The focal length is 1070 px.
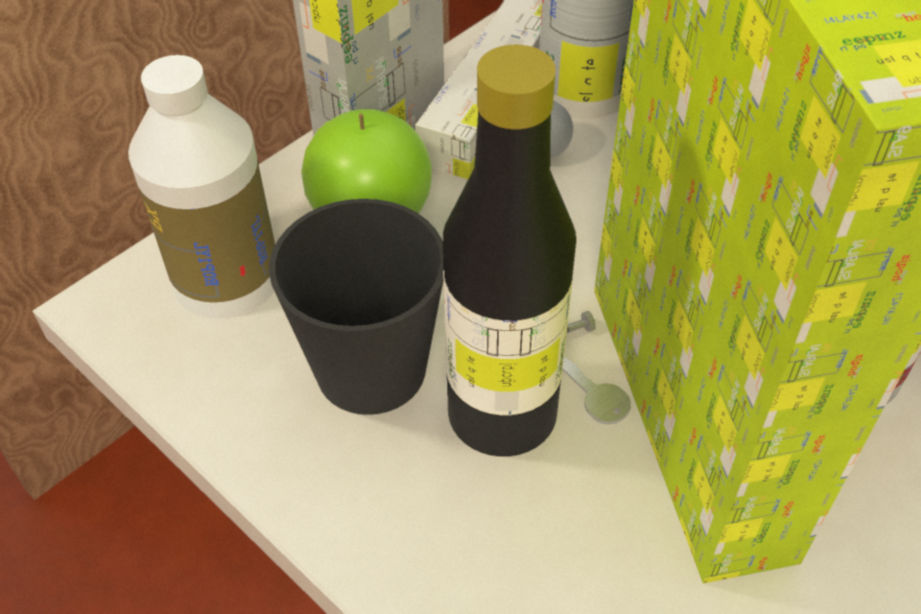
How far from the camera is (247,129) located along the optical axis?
568mm

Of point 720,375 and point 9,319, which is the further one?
point 9,319

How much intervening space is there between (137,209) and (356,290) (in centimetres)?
64.1

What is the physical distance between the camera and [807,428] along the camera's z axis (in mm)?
419

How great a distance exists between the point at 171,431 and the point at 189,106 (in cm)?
17.4

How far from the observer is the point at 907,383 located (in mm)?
593

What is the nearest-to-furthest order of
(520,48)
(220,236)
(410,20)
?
(520,48) → (220,236) → (410,20)

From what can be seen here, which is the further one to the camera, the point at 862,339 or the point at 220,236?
the point at 220,236

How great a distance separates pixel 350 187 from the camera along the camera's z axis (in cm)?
61.4

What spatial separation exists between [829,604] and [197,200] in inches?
14.65

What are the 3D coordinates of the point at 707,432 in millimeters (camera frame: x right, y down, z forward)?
(110, 56, 476)

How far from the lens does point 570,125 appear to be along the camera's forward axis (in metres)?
0.690

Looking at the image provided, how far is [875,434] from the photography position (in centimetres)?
57.2

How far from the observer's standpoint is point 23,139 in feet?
3.287

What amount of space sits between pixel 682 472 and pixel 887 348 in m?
0.158

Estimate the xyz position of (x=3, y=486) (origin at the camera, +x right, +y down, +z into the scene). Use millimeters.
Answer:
(-559, 220, 1307)

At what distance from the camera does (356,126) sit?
62.4cm
